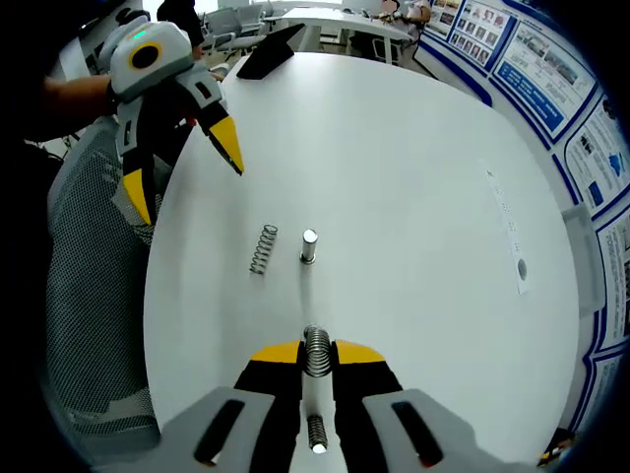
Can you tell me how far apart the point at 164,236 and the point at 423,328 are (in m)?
0.330

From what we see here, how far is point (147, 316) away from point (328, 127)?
37.0 cm

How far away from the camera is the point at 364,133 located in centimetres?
29.8

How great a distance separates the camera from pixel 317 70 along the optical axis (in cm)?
38.5

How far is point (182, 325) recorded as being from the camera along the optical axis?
0.577 feet

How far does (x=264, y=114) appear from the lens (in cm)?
29.8

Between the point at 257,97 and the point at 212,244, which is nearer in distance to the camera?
the point at 212,244

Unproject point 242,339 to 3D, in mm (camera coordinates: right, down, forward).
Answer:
(-76, 96, 181)

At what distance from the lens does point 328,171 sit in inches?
10.24

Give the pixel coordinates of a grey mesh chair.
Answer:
(91,296)

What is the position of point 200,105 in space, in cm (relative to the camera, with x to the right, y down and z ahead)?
(-9.7, -11.2, 12.2)

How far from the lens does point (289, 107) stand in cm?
30.9

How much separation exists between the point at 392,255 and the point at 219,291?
0.194m

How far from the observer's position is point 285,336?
0.187 meters

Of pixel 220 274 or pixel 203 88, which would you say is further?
pixel 220 274

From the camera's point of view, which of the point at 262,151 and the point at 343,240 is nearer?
the point at 343,240

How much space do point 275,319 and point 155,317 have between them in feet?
0.487

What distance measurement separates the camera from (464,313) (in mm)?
209
